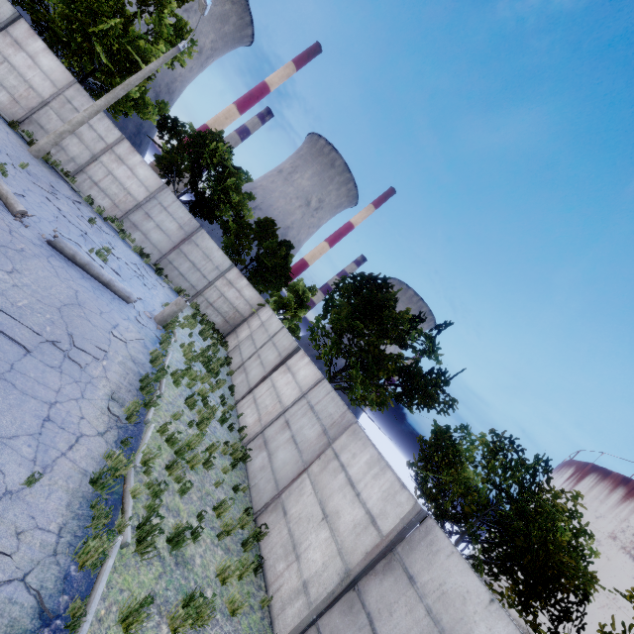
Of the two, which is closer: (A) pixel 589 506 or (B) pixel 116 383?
(B) pixel 116 383

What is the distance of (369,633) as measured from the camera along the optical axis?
5.17 m

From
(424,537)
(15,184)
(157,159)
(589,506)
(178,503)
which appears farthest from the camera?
(589,506)

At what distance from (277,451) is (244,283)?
13.4 m

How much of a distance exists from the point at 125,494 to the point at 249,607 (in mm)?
3237

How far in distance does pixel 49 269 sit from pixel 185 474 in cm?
671

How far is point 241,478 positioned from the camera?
937 cm

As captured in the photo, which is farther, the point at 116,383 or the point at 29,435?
the point at 116,383

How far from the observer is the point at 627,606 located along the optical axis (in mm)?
42500

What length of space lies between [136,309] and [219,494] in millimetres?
7575

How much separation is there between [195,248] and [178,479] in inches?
611

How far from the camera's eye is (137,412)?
268 inches

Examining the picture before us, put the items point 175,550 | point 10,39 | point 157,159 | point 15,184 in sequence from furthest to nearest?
point 157,159 → point 10,39 → point 15,184 → point 175,550

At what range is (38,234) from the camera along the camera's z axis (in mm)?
9570

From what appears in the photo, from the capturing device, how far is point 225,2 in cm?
7088

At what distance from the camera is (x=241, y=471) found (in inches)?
383

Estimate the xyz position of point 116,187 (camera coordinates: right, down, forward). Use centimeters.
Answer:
(-1100, -709, 1738)

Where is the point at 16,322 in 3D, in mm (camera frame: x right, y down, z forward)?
(-5813, 105, 6129)

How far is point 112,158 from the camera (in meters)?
17.0

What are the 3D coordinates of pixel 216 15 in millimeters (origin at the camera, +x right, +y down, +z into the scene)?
(-22719, -68156, 71625)

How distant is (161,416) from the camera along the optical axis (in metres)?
8.16

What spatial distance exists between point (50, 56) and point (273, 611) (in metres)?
23.5

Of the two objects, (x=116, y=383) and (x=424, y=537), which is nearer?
(x=424, y=537)
